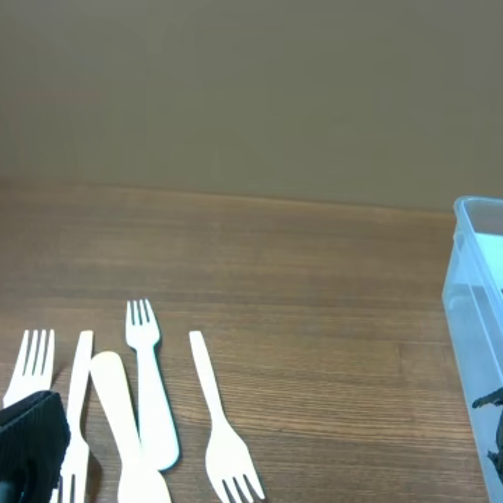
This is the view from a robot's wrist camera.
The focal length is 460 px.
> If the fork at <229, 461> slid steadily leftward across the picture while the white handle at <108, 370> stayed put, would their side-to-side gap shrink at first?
Yes
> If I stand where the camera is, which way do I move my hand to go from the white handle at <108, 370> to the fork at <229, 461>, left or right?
Right
